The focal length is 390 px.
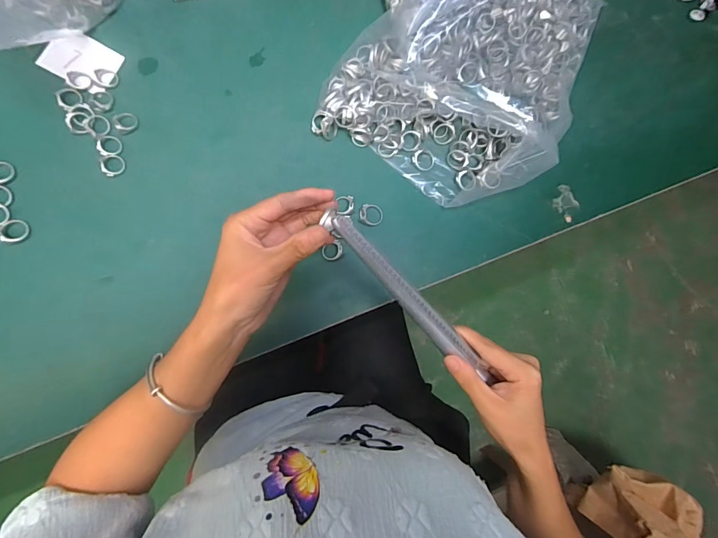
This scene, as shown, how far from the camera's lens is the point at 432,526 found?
240 millimetres

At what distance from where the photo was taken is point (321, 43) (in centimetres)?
47.0

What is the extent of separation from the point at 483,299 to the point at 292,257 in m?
0.96

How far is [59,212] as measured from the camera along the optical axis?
410 mm

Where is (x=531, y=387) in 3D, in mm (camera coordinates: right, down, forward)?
(142, 98, 322)

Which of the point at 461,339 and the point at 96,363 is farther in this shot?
the point at 96,363

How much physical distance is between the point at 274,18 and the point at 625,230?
1385 mm

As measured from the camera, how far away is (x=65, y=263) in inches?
15.91

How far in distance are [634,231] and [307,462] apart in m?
1.53

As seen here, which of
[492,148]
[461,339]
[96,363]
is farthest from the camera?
[492,148]

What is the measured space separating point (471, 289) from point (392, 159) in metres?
0.78

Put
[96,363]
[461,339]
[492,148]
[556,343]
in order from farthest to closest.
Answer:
[556,343] → [492,148] → [96,363] → [461,339]

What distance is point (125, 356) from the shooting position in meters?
0.42

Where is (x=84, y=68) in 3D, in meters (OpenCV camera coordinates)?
(-0.301, -0.220, 0.430)

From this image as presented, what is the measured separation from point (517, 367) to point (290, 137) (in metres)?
0.34

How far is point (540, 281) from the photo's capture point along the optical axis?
4.062ft

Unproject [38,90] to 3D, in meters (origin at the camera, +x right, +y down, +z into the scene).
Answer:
(-0.340, -0.190, 0.416)

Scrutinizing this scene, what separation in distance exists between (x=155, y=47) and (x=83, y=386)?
0.38 metres

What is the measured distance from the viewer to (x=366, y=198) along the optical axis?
0.45 m

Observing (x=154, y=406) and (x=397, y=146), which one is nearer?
(x=154, y=406)

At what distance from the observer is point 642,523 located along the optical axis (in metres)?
0.80

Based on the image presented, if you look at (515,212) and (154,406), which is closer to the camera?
(154,406)

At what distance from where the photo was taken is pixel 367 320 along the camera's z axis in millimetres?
553
